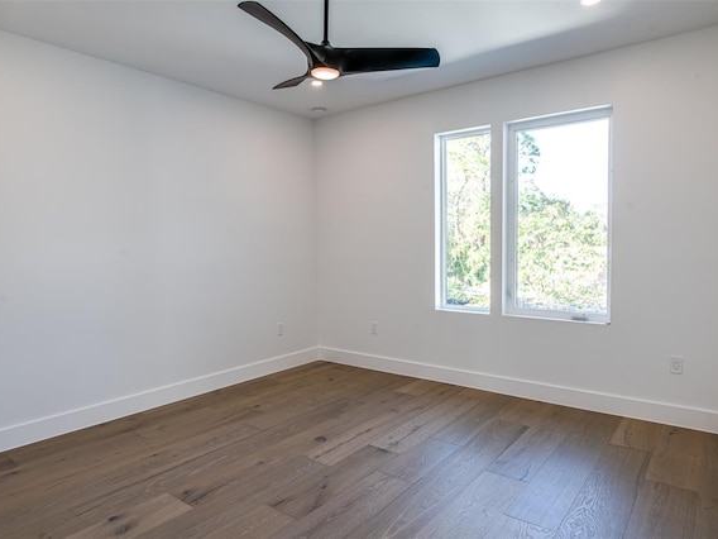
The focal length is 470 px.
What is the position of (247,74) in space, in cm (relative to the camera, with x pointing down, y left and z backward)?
(-151, 87, -370)

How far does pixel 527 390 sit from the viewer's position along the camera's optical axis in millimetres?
3747

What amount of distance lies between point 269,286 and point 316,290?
64 centimetres

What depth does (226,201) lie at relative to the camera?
4.25 m

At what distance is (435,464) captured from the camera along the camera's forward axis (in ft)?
8.82

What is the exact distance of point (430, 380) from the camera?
429 cm

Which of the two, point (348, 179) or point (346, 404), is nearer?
point (346, 404)

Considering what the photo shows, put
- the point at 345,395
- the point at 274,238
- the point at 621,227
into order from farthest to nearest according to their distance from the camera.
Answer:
the point at 274,238 → the point at 345,395 → the point at 621,227

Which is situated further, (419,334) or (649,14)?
(419,334)

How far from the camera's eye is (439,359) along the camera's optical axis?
14.0 feet

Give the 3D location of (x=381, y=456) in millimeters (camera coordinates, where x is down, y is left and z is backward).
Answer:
(1104, -131, -2808)

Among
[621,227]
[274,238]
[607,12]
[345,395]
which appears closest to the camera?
[607,12]

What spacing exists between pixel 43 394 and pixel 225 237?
1788 millimetres

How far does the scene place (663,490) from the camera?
2.35m

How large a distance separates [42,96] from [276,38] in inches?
62.0

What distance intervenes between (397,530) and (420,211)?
282 cm

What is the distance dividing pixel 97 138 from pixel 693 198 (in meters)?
4.05

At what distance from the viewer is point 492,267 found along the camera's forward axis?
391 cm

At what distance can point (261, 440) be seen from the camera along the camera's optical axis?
3067 millimetres

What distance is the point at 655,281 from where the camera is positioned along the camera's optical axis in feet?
10.4

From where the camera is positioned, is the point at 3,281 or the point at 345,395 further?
the point at 345,395

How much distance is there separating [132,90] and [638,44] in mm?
3605

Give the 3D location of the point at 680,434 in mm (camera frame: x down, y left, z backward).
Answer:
(1052, -2052, -2989)
